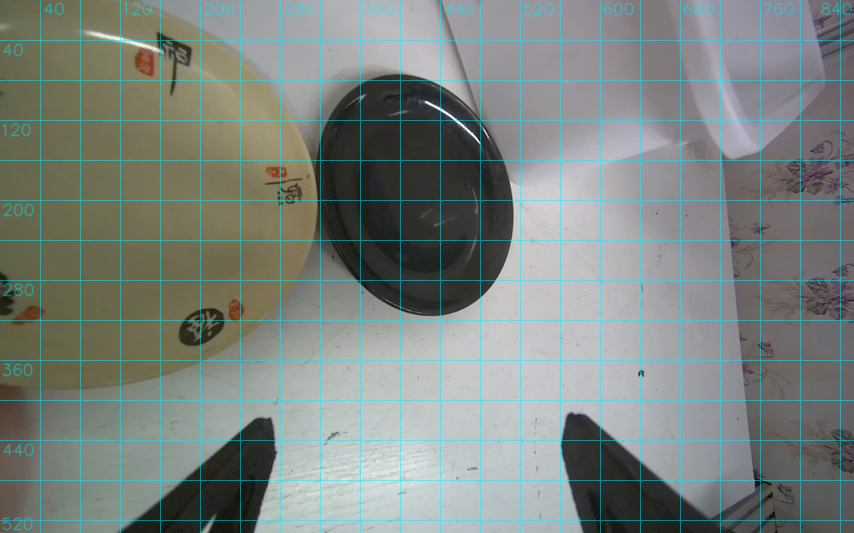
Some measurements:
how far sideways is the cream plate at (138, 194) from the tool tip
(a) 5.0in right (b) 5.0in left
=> (b) 5.0in left
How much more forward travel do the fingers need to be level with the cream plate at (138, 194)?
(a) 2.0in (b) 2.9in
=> (b) 2.9in
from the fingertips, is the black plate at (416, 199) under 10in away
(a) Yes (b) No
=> (a) Yes
